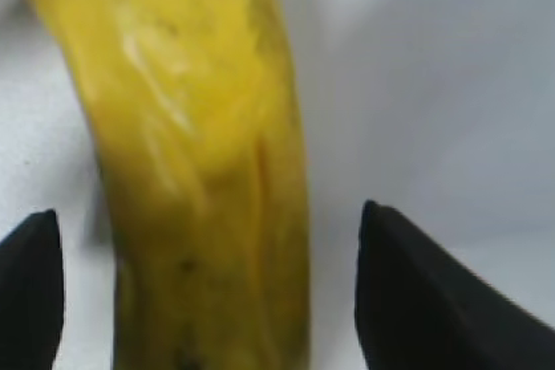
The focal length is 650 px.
the peel at (185, 89) alignment move from the tool axis (millimetres; count right and up as positive):
[-3, +39]
the peel at (185, 89) camera range (millimetres):
90
